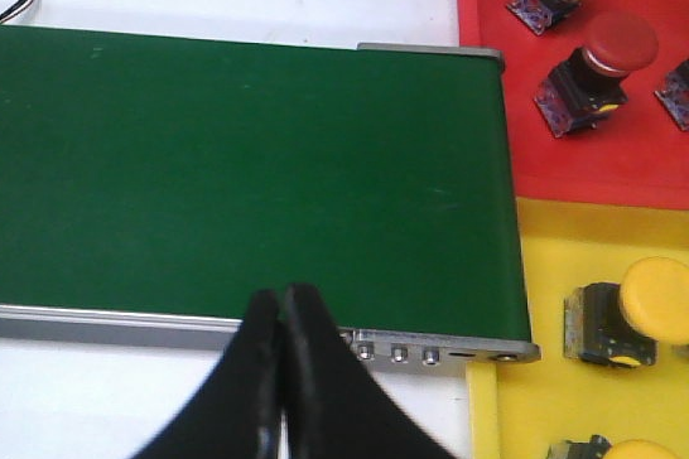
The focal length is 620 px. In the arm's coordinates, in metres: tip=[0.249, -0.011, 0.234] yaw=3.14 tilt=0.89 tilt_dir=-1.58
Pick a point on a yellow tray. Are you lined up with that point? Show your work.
Yellow tray: at (538, 294)
Going straight down, the gripper lands at: (296, 442)
Error right in the image: about 0.134 m
Error up in the image: about 0.080 m
Image right, in the arm's axes = (cos(yaw), sin(yaw)) = (cos(3.14), sin(3.14)) = (-1.000, 0.002)
Image up, in the arm's axes = (-sin(yaw), cos(yaw)) = (-0.002, -1.000)
Move = error right * image right + error up * image up = 0.134 * (-1.000, 0.002) + 0.080 * (-0.002, -1.000) = (-0.134, -0.080) m
Target = tip + move = (0.249, -0.011) + (-0.134, -0.080) = (0.115, -0.091) m
Distance to move = sqrt((-0.134)^2 + (-0.080)^2) = 0.156 m
Lined up (within 0.02 m)? 0.156 >= 0.02, so no
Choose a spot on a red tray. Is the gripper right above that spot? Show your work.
Red tray: at (523, 156)
Going straight down, the gripper lands at: (296, 442)
Error right in the image: about 0.143 m
Error up in the image: about 0.165 m
Image right, in the arm's axes = (cos(yaw), sin(yaw)) = (cos(3.14), sin(3.14)) = (-1.000, 0.002)
Image up, in the arm's axes = (-sin(yaw), cos(yaw)) = (-0.002, -1.000)
Move = error right * image right + error up * image up = 0.143 * (-1.000, 0.002) + 0.165 * (-0.002, -1.000) = (-0.143, -0.165) m
Target = tip + move = (0.249, -0.011) + (-0.143, -0.165) = (0.106, -0.176) m
Distance to move = sqrt((-0.143)^2 + (-0.165)^2) = 0.218 m
Lined up (within 0.02 m)? 0.218 >= 0.02, so no
